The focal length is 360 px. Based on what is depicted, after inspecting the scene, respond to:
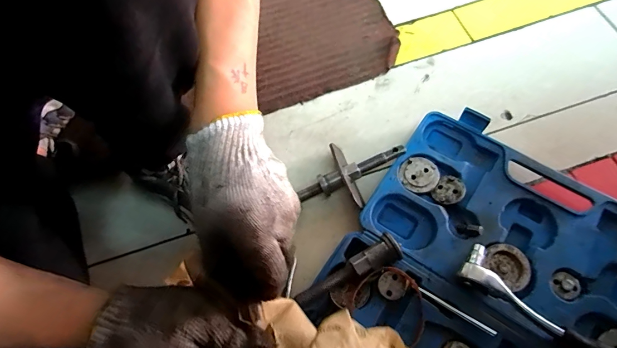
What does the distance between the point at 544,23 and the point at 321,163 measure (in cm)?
44.1

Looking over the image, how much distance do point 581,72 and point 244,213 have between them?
577mm

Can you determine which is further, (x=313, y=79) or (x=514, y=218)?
(x=313, y=79)

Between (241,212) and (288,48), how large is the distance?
41.2 cm

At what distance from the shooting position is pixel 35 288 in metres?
0.27

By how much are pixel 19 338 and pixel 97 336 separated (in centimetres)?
5.7

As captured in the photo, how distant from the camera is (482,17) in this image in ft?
2.40

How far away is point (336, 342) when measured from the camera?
24.1 cm

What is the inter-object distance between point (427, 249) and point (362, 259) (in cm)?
8.7

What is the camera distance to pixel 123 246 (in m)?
0.49

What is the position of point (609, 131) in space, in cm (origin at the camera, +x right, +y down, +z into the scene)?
(41.8, -5.9, 50.4)

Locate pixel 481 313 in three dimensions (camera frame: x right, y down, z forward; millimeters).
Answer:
(187, 151, 392)

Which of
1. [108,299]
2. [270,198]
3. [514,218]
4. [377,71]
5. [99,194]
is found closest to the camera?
[270,198]

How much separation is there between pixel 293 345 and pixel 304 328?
0.055 feet

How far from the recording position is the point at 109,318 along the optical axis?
266 mm

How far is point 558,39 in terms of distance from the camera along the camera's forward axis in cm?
57.9

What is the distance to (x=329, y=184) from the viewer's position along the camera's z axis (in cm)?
46.2

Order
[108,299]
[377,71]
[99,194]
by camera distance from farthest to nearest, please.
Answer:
[377,71] → [99,194] → [108,299]

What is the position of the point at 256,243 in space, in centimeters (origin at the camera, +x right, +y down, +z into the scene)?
(-3.4, 4.6, 23.9)

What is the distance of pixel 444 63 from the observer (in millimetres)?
565

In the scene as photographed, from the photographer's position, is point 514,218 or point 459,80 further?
point 459,80

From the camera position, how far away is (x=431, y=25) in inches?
23.61
